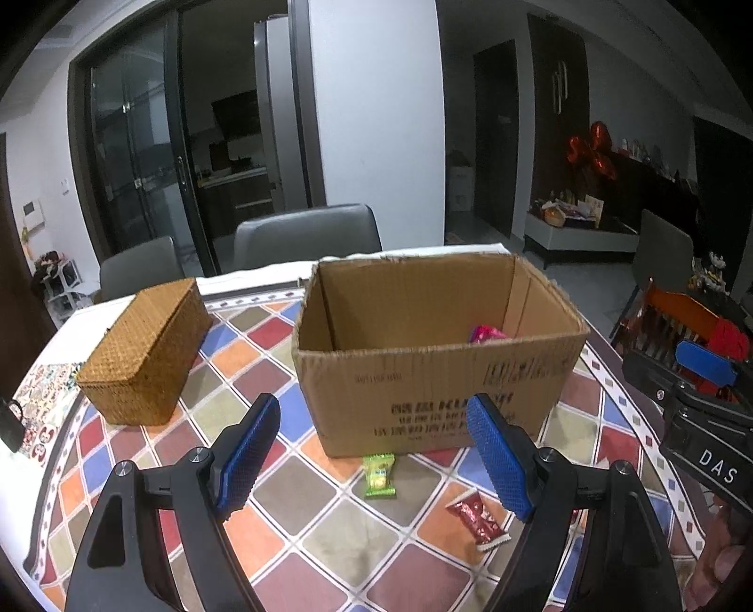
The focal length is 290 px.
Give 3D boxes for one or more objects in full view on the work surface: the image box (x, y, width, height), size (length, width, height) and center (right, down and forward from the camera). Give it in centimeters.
1. red candy packet: [446, 488, 65, 63], [6.5, 3.1, 1.9], [9.1, 18.8, 19.1] cm
2. green candy packet: [363, 454, 33, 44], [4.4, 2.8, 1.6], [0.4, 16.2, 24.3] cm

